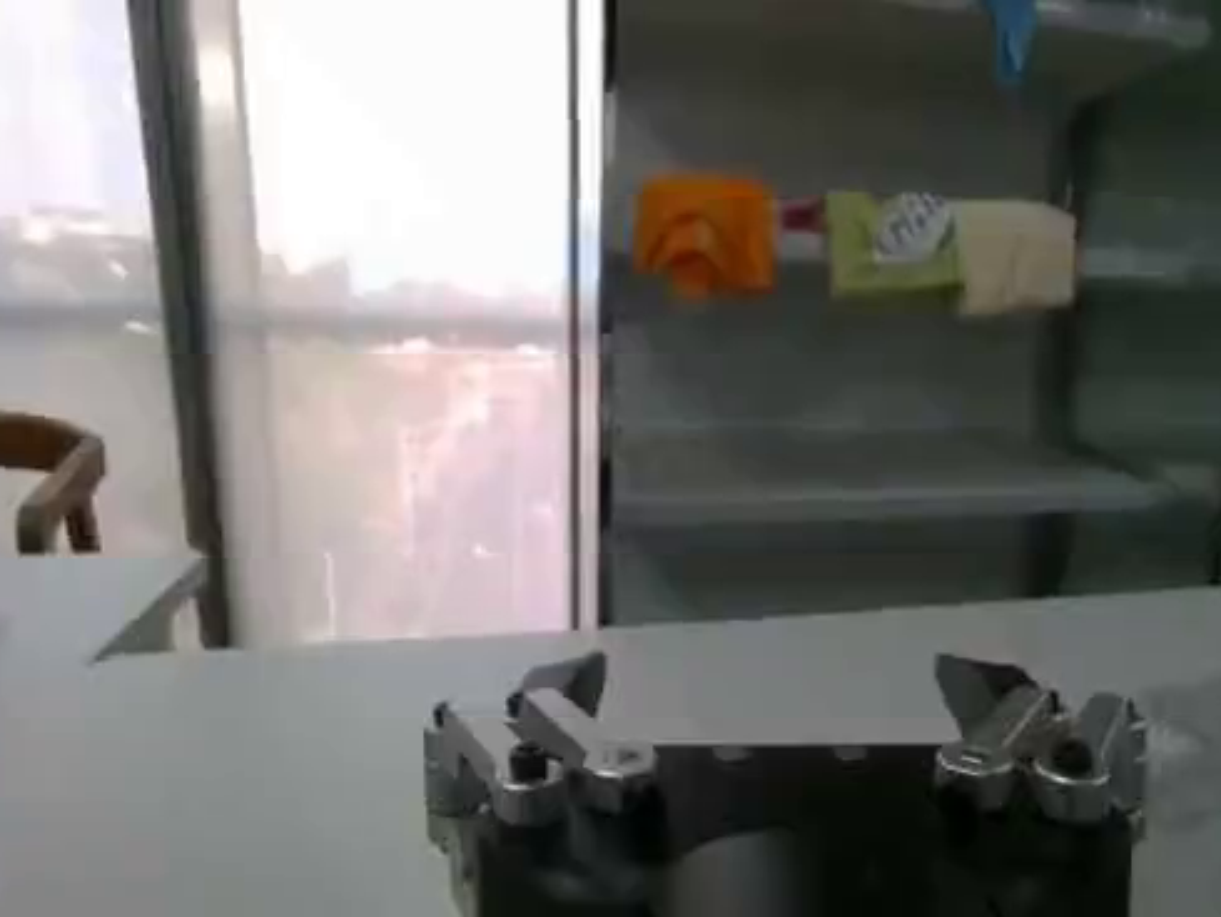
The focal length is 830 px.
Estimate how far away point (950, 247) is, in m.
1.145
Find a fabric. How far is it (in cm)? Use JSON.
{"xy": [703, 230], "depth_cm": 104.5}
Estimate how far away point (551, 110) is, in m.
1.511
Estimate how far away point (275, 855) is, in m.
0.348
